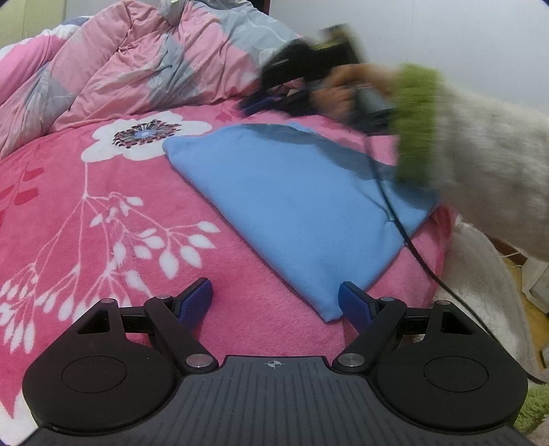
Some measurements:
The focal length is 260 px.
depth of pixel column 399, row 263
18.8 cm
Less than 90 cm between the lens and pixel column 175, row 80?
yep
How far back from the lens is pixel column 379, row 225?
19.6 cm
